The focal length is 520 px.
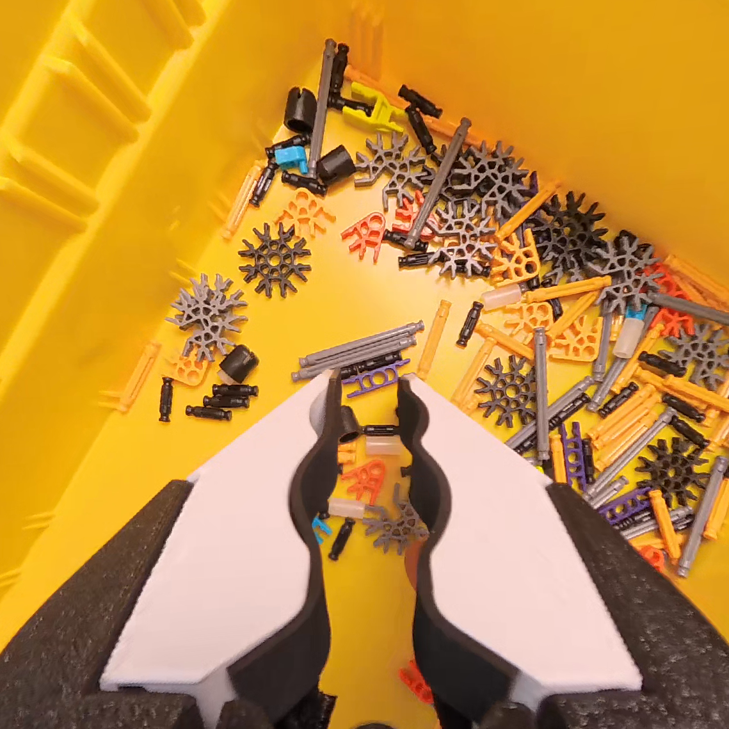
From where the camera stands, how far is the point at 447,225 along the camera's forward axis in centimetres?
16.4

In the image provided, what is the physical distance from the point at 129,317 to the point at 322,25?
102 millimetres

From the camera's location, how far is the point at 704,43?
0.107 m

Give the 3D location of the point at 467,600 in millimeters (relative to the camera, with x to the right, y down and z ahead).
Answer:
(15, 34, 69)

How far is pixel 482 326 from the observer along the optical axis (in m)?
0.165

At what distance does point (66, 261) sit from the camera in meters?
0.123

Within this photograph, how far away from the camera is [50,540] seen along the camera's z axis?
16.8 centimetres

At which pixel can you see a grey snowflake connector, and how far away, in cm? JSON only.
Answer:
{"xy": [395, 523], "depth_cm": 16.2}

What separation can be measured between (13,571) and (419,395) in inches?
5.86

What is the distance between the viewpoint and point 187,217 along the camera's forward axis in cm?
15.4

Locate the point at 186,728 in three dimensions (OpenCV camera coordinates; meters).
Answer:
(-0.021, 0.042, 0.054)

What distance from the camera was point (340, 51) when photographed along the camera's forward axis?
0.172m

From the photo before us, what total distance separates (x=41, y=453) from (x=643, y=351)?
0.184 m

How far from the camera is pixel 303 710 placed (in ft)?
0.526
